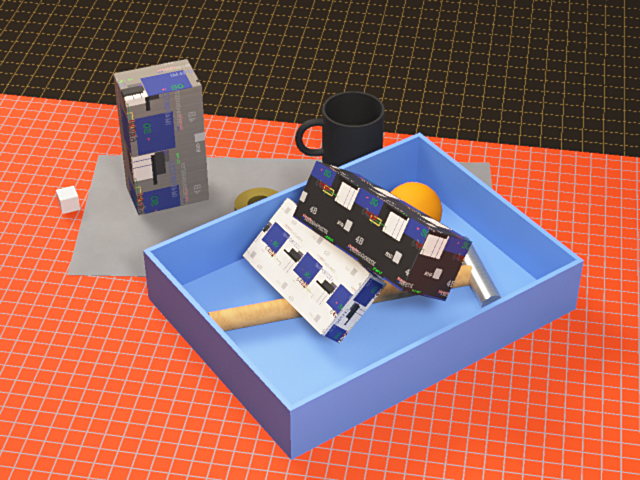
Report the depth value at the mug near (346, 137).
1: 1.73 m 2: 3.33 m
1
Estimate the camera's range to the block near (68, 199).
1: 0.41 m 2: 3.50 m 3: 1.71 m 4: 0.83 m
3
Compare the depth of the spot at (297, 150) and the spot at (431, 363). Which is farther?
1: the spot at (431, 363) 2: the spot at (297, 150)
2
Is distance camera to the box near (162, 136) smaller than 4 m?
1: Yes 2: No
1
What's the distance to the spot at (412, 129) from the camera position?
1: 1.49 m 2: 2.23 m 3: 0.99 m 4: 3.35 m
4
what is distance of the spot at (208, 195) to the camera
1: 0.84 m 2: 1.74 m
2
